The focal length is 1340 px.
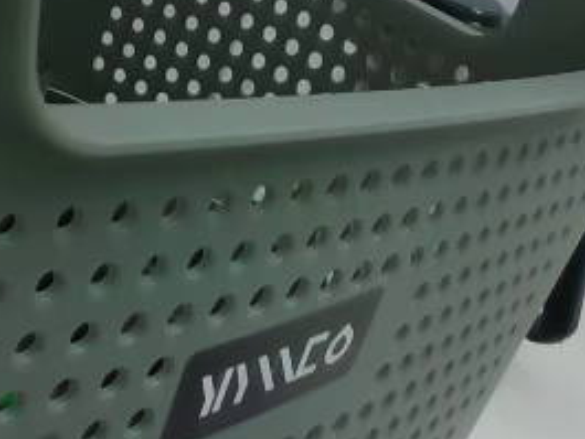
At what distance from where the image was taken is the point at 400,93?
0.226 m

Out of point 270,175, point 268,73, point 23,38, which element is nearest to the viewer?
point 23,38

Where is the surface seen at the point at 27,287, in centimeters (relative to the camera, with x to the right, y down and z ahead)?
(-3.6, 0.9, 17.8)

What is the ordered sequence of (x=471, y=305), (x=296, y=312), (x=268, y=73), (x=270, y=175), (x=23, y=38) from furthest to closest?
(x=268, y=73), (x=471, y=305), (x=296, y=312), (x=270, y=175), (x=23, y=38)

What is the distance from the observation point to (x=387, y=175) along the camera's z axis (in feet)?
0.778

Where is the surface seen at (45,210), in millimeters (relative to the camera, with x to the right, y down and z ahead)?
(-32, -1, 172)

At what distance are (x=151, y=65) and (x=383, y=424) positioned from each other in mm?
211

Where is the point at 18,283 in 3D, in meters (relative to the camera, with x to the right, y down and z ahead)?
(-0.036, 0.009, 0.177)

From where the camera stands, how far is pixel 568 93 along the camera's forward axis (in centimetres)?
26.8

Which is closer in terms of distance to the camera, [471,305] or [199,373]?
[199,373]

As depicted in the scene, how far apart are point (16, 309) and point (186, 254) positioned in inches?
1.24

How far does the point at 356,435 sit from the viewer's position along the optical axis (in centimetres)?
29.5

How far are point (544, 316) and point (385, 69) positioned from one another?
0.129 m

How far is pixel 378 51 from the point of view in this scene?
434 mm

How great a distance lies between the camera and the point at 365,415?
294 mm

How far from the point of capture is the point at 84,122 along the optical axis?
0.164 metres

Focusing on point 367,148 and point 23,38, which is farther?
point 367,148

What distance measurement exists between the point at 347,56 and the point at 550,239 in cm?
12.4

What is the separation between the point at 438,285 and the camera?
0.290m

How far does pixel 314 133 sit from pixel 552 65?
0.214 meters

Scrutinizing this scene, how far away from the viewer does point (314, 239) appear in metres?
0.231

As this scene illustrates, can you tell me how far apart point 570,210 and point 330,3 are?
137 millimetres

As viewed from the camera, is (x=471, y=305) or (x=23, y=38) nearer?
(x=23, y=38)
